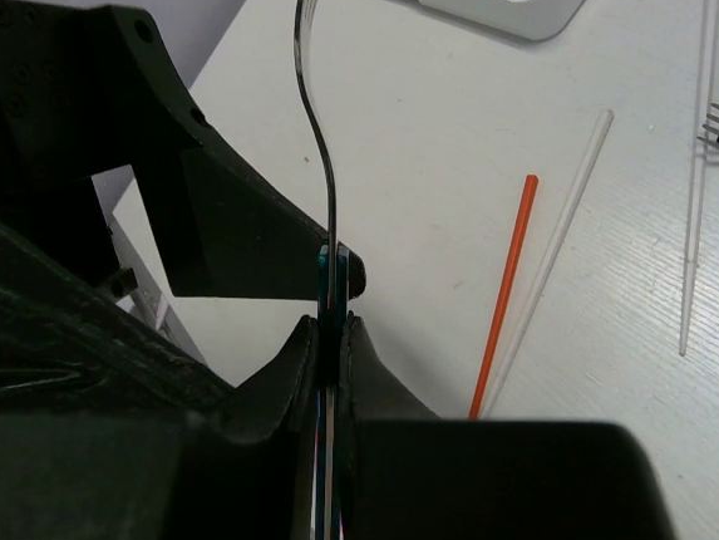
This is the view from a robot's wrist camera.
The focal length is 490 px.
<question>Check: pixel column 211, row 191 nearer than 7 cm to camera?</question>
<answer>No</answer>
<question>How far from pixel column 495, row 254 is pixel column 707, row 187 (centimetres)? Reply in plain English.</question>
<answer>Straight-line distance, pixel column 707, row 187 to pixel column 495, row 254: 12.4 cm.</answer>
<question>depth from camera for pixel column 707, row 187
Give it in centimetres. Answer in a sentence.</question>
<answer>Pixel column 707, row 187 sits 27.4 cm from the camera.</answer>
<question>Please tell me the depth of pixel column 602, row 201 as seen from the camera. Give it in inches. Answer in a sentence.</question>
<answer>Pixel column 602, row 201 is at a depth of 11.9 in.</answer>
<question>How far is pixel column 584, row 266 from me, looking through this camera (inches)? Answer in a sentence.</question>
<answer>The distance from the camera to pixel column 584, row 266 is 11.8 in.</answer>
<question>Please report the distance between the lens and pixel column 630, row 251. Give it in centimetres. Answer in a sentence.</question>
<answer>The camera is separated from pixel column 630, row 251 by 28.7 cm.</answer>
